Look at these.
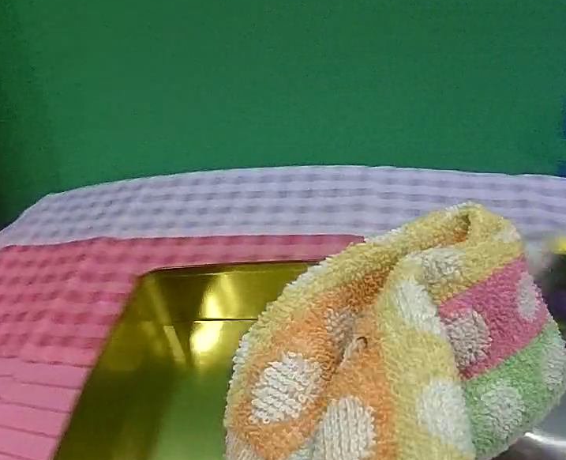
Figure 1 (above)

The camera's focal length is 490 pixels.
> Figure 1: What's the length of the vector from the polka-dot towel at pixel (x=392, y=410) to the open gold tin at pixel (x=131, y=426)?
Looks like 22.9 centimeters.
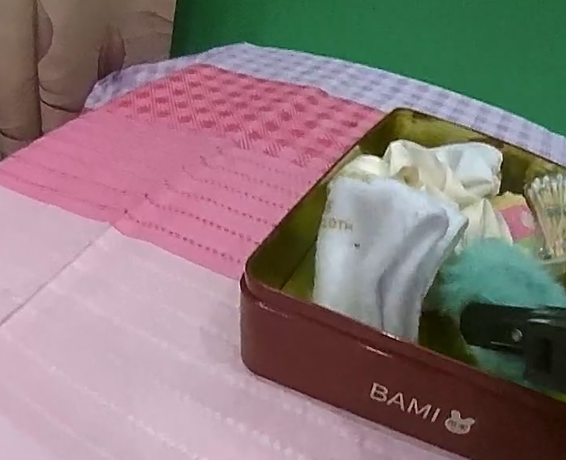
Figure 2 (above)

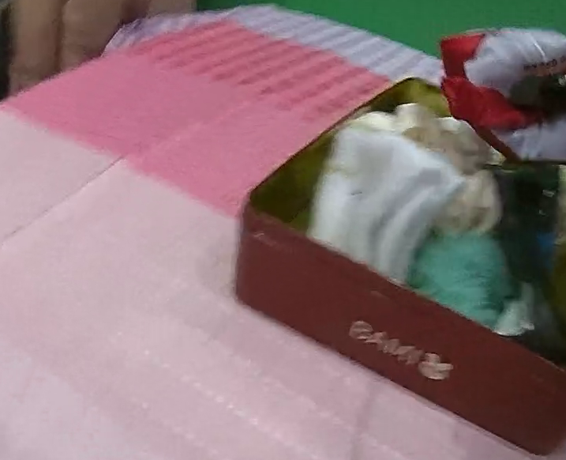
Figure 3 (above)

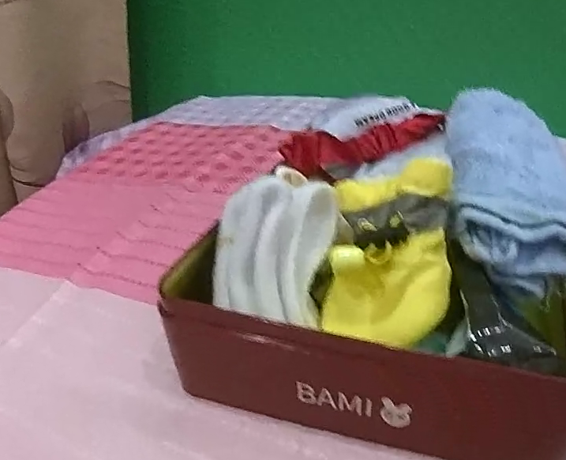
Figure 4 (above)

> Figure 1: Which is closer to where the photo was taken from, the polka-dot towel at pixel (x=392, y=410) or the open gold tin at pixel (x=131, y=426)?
The polka-dot towel is closer to the camera.
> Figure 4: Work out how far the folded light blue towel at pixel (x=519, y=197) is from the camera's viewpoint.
Its depth is about 19.4 centimeters.
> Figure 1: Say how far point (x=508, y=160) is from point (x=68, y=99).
Close to 51.0 centimeters.
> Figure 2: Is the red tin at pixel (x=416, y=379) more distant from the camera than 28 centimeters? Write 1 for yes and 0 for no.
0
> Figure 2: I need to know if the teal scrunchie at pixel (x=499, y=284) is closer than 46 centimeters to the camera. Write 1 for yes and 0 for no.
1
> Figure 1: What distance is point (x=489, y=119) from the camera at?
The camera is 46.4 centimeters from point (x=489, y=119).
